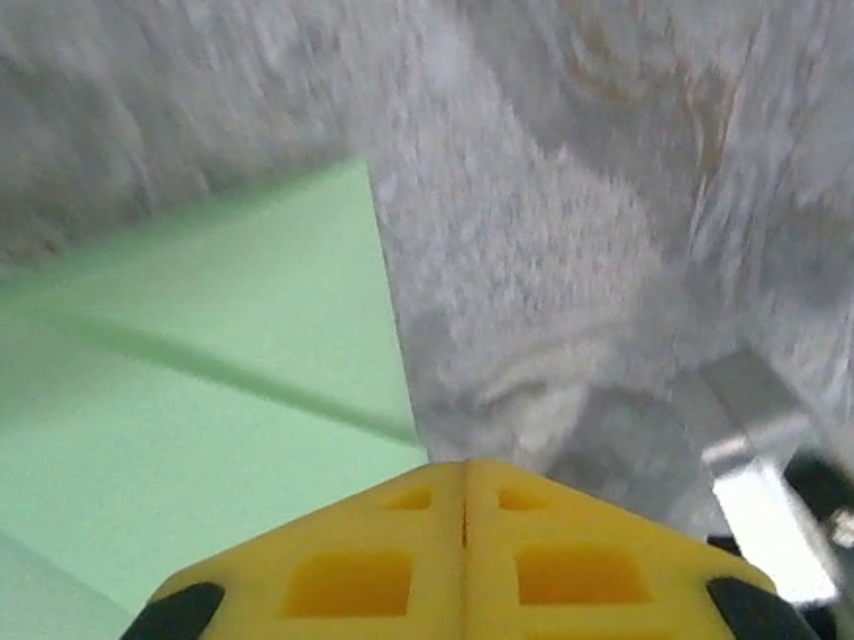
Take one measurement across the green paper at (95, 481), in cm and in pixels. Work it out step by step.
Actual size ≈ 3.4 cm
Opposite edges: (68, 570), (135, 358)
Size in the image = √((135 − 68)² + (570 − 358)²) = 222 px
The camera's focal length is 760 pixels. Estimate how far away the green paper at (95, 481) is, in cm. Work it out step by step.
Distance from the camera = focal length × actual size / size in the image = 760 × 3.4 / 222 = 11.6 cm
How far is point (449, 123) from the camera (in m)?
0.147
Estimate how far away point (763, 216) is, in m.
0.234
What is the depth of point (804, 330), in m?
0.270
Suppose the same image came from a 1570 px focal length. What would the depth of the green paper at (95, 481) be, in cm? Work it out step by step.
Distance from the camera = focal length × actual size / size in the image = 1570 × 3.4 / 222 = 24.0 cm
